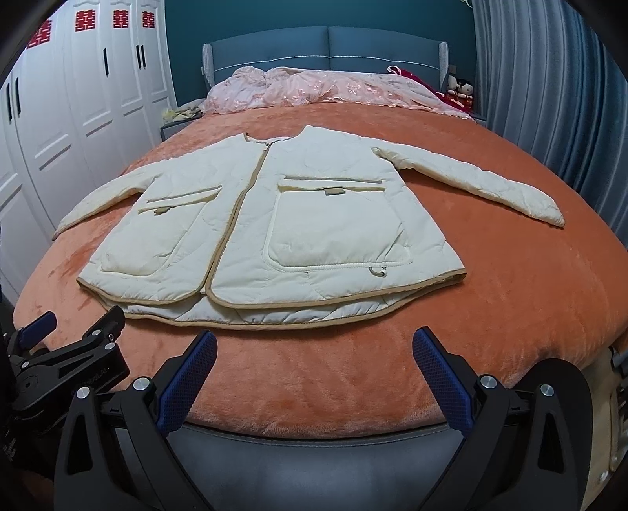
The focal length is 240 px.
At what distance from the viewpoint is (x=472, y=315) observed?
20.2cm

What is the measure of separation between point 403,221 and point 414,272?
8.2 centimetres

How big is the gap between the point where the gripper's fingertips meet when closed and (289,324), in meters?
0.074

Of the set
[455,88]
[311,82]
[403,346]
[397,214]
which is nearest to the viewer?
[403,346]

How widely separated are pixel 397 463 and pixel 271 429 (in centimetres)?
10.3

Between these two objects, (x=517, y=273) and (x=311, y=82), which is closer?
(x=517, y=273)

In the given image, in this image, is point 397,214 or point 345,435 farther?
point 397,214

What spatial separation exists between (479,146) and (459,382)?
0.896m

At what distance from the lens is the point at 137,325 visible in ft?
0.688

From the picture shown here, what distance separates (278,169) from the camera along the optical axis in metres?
0.415

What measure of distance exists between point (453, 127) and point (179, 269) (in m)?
1.158

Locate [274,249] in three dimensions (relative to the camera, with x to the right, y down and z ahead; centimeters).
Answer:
(-4.3, -1.7, 24.7)

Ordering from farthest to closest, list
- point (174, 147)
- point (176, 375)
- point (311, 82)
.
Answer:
1. point (311, 82)
2. point (174, 147)
3. point (176, 375)

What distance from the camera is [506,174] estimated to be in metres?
0.467

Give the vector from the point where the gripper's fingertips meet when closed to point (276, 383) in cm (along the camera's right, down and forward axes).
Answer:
(-3.3, 5.8, 4.8)

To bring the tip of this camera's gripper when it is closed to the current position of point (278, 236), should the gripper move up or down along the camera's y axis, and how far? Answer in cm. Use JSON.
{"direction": "up", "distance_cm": 6.8}

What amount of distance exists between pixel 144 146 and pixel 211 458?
1.985 m

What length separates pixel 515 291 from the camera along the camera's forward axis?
0.700 feet

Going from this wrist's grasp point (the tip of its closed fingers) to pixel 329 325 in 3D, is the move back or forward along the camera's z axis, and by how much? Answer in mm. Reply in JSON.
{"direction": "forward", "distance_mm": 70}

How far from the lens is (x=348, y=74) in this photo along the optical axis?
1.166m

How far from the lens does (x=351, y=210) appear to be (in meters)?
0.288

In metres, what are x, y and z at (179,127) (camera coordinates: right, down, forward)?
(-1.076, -1.088, 1.460)

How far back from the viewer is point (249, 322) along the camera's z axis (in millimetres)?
201

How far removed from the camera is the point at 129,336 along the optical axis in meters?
0.200

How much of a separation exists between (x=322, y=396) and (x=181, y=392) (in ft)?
0.409

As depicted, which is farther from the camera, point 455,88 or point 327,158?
point 455,88

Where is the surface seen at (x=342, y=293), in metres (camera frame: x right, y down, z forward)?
(0.023, 0.023, 0.210)
